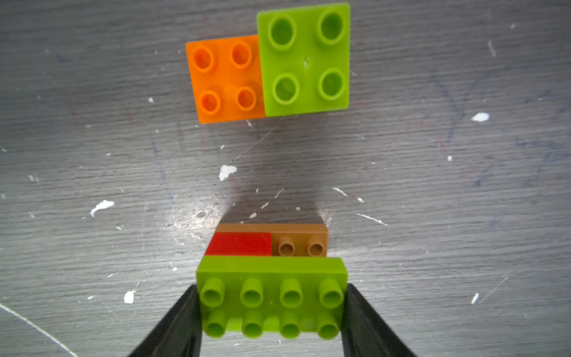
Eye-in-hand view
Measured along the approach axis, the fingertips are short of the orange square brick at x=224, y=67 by 32 mm.
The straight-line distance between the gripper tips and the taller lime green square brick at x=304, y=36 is 99 mm.
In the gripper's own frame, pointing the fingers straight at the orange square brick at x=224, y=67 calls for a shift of 23 mm to the left and 89 mm up.
